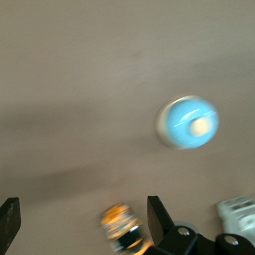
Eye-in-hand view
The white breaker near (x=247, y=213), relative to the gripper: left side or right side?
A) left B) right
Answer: B) right
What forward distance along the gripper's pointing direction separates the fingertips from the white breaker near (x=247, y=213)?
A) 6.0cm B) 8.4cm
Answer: B) 8.4cm
